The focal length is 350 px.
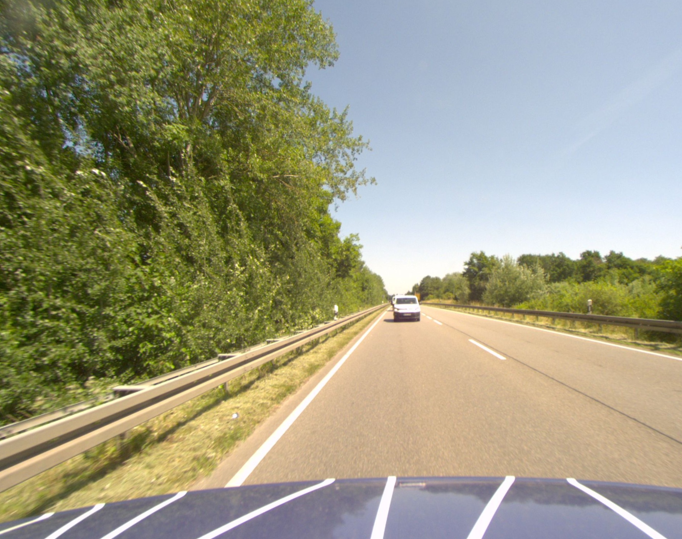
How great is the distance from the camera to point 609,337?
36.9 feet

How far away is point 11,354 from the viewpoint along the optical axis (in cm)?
497

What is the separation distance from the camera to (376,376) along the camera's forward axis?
24.1ft

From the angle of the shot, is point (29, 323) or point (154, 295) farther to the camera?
point (154, 295)

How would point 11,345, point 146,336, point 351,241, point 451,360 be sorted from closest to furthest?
1. point 11,345
2. point 146,336
3. point 451,360
4. point 351,241

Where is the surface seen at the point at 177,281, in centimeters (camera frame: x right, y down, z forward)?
(-344, 30, 828)

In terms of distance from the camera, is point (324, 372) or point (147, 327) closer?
point (147, 327)

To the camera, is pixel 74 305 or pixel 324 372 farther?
pixel 324 372

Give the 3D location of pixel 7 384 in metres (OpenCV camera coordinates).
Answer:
(-4.28, 1.53, 5.18)

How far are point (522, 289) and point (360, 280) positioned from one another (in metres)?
29.0

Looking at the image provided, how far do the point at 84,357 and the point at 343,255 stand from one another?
945 inches

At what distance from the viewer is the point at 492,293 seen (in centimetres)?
4073

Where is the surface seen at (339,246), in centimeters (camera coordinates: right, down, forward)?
(19, -207, 3235)

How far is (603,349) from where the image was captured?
9.11 m

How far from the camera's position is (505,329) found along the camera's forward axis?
1583cm

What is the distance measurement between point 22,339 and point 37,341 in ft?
2.50

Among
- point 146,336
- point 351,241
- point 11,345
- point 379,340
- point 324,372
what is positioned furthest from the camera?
point 351,241

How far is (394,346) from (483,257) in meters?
42.1

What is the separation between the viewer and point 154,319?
743cm

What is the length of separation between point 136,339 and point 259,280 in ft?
11.1

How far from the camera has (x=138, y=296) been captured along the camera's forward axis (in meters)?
7.74

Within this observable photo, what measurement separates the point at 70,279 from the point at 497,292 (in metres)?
41.6

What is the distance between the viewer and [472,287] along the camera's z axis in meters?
49.6
